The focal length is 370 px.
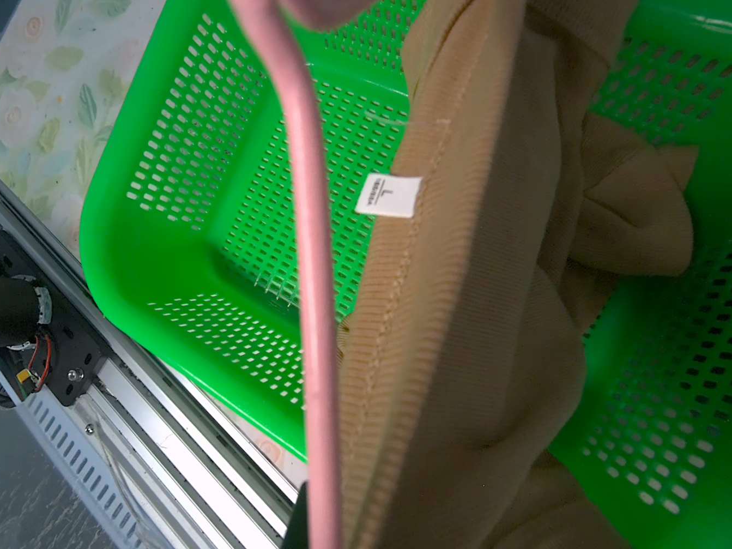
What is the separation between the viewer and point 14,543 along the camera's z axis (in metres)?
0.315

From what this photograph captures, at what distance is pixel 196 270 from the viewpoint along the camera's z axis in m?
0.289

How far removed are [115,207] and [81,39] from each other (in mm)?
265

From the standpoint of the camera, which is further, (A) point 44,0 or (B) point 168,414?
(A) point 44,0

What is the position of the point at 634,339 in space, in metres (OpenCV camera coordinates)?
(0.161, 0.038, 0.246)

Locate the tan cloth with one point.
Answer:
[470, 286]

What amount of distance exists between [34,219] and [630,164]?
51.3 cm

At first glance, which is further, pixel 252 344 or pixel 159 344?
pixel 252 344

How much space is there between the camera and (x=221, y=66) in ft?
0.862

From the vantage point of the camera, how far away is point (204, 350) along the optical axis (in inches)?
8.23

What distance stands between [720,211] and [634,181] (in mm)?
46

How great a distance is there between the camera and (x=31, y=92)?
14.42 inches

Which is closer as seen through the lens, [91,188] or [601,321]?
[91,188]

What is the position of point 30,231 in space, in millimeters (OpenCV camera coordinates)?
(-355, -43, 348)

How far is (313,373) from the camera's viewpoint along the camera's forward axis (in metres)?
0.062

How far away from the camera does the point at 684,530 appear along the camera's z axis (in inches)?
6.81

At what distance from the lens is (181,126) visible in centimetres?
25.2

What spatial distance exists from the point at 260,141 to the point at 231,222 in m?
0.069
